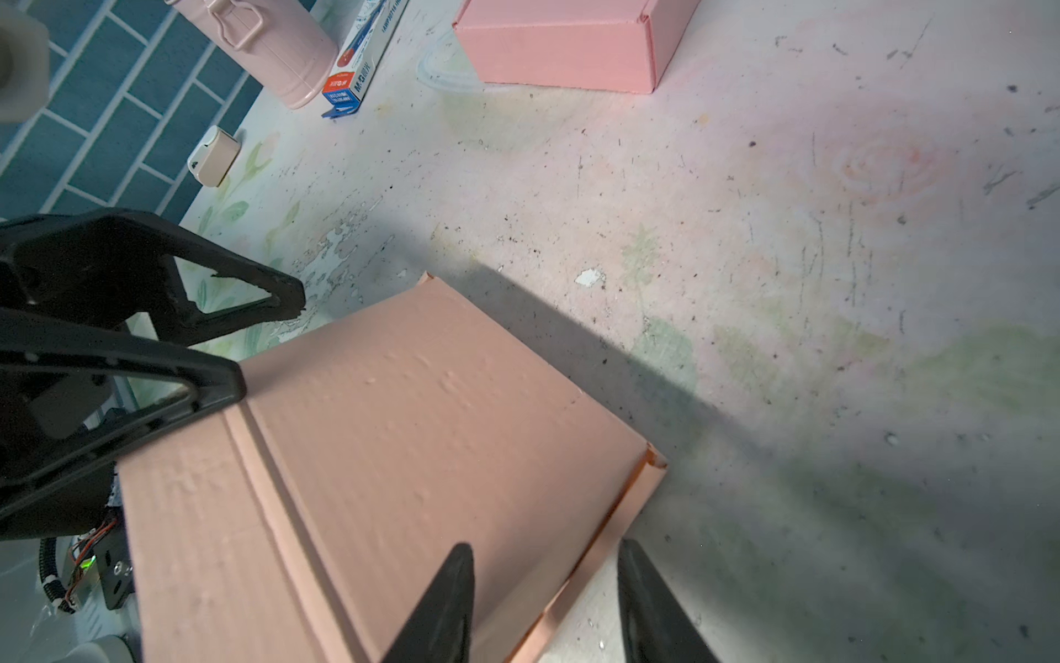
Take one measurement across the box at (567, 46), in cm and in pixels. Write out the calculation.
Actual span ≈ 15.1 cm
Endpoints: (462, 46), (676, 46)
Span in the image = 676 − 462 = 214 px
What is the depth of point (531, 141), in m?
0.264
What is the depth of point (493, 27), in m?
0.249
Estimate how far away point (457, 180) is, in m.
0.285
